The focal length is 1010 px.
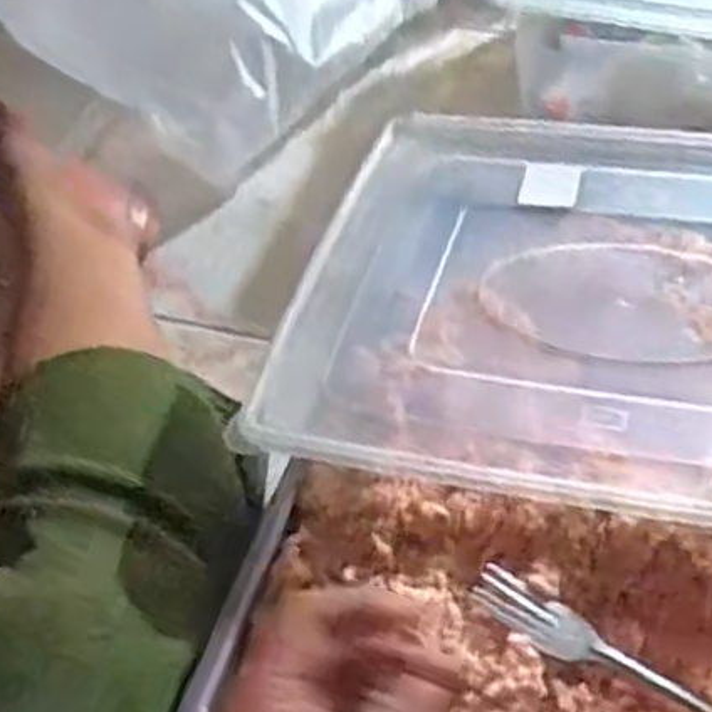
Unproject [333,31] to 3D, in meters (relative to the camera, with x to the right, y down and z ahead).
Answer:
(-0.016, -0.262, 0.855)

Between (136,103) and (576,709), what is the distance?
649 millimetres

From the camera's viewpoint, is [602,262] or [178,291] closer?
[602,262]

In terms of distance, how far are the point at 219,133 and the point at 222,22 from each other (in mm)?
85

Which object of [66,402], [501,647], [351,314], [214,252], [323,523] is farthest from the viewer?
[214,252]

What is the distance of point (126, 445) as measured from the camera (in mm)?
681

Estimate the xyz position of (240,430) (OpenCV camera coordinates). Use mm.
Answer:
(-56, 38, 506)

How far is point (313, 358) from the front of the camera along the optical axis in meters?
0.53

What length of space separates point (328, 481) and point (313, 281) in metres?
0.13

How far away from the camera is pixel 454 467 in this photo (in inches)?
18.40

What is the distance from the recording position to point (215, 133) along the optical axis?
0.85 m

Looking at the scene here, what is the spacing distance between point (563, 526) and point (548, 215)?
0.22 meters

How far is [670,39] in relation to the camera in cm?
73.2

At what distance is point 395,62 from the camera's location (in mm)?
923

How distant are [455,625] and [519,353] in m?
0.16

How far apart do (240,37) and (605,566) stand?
540mm

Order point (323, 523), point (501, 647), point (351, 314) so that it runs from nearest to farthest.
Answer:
1. point (501, 647)
2. point (323, 523)
3. point (351, 314)

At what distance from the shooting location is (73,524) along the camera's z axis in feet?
1.74

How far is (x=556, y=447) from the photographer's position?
19.01 inches

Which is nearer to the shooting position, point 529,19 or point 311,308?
point 311,308

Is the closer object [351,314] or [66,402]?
[351,314]

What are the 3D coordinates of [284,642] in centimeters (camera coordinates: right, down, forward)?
(-2.5, 9.9, 34.6)

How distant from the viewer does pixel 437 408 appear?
51.1 cm
